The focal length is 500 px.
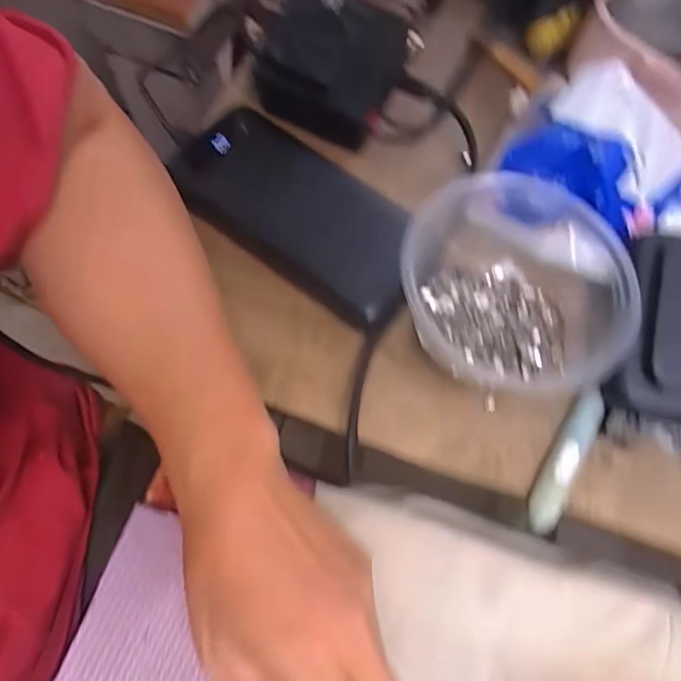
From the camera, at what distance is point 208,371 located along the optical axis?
22.8 centimetres

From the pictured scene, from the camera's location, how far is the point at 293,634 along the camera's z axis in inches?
6.82

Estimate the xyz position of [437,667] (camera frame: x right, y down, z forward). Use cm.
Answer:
(4.7, 15.9, 24.2)

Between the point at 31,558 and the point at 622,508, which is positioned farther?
the point at 31,558

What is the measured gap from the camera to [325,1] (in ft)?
0.950

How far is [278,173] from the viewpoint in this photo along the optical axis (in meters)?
0.299

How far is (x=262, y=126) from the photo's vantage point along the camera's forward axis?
0.305 m

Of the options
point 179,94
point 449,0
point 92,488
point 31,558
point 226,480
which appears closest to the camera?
point 226,480

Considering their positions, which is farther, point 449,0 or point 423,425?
point 449,0

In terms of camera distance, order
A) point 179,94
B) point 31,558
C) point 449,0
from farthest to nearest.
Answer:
point 179,94 > point 449,0 > point 31,558

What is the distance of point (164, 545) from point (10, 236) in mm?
164

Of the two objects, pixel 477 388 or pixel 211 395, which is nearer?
pixel 211 395

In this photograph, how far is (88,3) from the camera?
435mm

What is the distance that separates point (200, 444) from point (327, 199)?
159mm

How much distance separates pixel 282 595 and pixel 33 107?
21.6cm

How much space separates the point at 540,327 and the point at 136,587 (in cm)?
24.8

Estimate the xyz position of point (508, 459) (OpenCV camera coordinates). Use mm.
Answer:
(88, 62, 261)

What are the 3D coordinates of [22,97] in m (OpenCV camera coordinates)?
(-0.127, -0.097, 0.199)

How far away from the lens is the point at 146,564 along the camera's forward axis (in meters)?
0.250

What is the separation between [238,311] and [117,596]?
0.154 meters

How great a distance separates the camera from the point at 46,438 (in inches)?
12.13

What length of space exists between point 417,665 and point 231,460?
139 millimetres

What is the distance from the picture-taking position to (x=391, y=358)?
26.8cm
